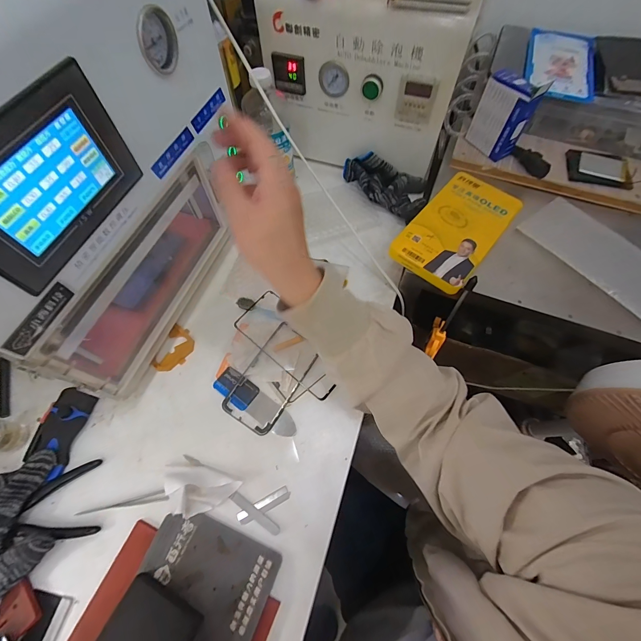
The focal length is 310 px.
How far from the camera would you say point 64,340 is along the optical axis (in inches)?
11.57

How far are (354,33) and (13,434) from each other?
0.640m

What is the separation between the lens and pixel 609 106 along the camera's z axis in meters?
0.455

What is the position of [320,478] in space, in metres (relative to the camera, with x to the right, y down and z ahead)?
(0.000, 0.182, 0.360)

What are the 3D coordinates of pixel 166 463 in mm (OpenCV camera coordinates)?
(-178, 165, 362)

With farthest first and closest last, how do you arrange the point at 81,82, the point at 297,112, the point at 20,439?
the point at 297,112
the point at 20,439
the point at 81,82

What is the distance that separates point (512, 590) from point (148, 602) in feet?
1.007

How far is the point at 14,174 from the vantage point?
204mm

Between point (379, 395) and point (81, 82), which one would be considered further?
point (379, 395)

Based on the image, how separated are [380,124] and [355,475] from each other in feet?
1.971

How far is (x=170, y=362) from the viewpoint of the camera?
1.373ft

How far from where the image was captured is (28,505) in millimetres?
340

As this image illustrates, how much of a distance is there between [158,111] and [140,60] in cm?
3.8

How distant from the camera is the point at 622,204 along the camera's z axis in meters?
0.454

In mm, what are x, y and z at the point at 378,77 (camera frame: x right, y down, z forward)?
(80, -335, 432)

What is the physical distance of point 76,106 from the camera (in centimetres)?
22.6

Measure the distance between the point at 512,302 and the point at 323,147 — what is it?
0.403 metres

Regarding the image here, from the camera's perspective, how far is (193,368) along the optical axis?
0.415 meters

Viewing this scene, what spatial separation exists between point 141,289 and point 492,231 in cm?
46.5

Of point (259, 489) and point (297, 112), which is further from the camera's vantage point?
point (297, 112)

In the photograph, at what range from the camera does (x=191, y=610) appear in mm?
296

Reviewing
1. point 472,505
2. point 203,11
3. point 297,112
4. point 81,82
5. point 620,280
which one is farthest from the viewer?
point 297,112
